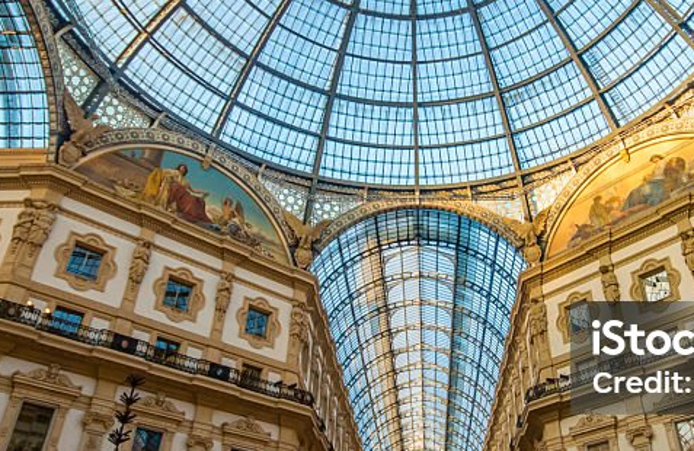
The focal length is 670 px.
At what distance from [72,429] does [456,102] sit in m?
28.6

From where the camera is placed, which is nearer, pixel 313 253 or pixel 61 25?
pixel 61 25

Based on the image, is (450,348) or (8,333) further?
(450,348)

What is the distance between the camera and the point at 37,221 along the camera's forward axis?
3012cm

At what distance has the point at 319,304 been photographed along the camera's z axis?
39701 mm

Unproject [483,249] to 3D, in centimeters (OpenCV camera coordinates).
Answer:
(974, 163, 4597)

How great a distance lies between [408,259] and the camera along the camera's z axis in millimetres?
51600

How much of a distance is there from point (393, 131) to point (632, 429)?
24.0m

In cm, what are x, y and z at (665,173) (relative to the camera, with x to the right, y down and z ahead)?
(1672, -271, 3310)

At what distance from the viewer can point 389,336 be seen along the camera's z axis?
211 ft

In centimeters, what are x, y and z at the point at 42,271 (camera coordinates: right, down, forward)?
(-1233, 182, 2949)

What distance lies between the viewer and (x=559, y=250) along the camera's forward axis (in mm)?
35805

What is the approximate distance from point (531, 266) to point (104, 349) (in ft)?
70.2

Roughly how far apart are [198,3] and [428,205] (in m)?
17.8

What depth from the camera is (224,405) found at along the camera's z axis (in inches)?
1195

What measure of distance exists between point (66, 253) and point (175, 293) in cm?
497

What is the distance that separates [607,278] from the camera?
105ft

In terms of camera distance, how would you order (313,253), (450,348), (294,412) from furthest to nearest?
1. (450,348)
2. (313,253)
3. (294,412)

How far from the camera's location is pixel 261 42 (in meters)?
40.1

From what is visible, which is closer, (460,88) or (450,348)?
(460,88)

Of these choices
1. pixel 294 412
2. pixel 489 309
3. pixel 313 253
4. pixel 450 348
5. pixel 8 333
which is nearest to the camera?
pixel 8 333

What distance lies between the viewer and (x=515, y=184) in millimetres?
40103

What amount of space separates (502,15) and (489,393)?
1630 inches
